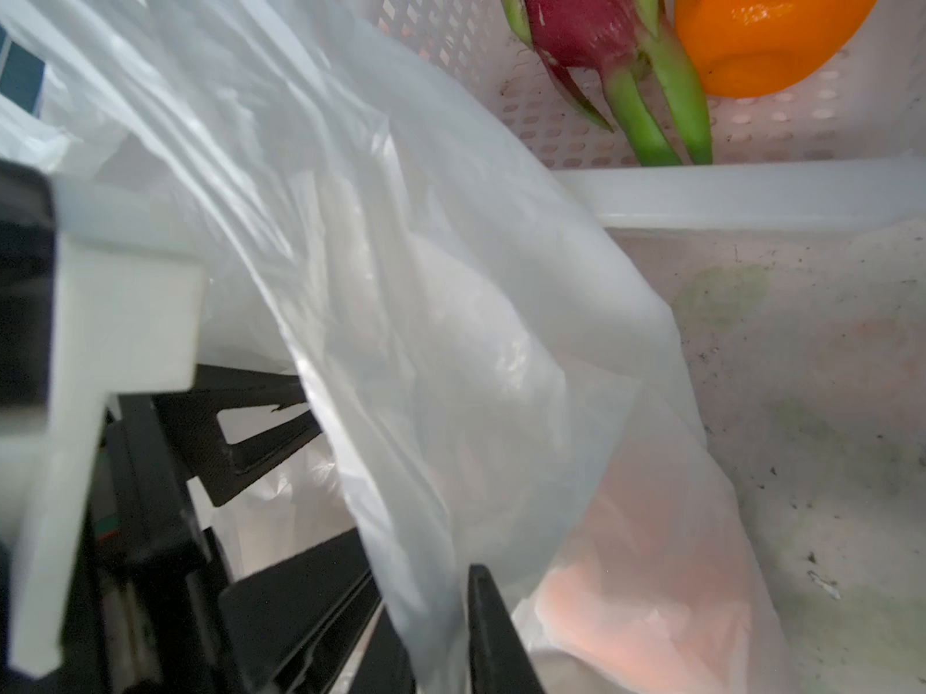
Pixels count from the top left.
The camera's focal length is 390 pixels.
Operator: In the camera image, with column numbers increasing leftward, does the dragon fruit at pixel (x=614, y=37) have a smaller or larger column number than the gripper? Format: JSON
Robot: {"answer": "smaller"}
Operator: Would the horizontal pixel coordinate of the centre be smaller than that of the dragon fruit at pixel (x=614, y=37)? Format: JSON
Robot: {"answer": "yes"}
